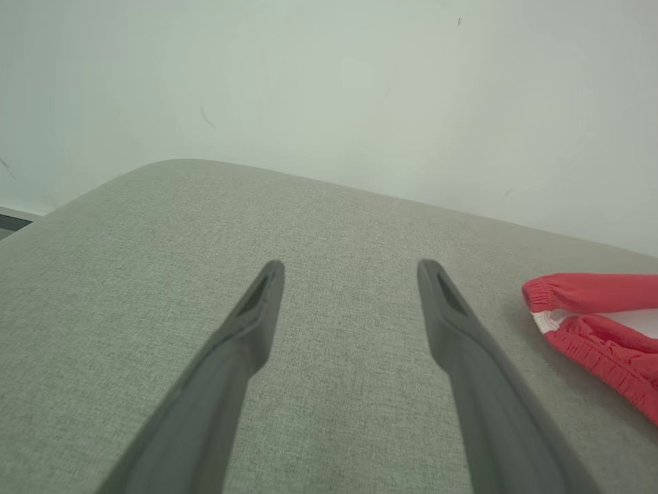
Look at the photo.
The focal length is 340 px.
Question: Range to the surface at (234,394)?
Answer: 7.3 cm.

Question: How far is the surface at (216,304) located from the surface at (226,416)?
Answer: 19.0 cm.

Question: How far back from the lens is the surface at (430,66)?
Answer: 54.4 cm.

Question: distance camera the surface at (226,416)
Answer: 6.8 cm.

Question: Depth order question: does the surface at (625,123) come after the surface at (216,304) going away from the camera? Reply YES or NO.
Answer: YES.

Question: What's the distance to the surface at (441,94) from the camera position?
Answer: 56.1 cm.

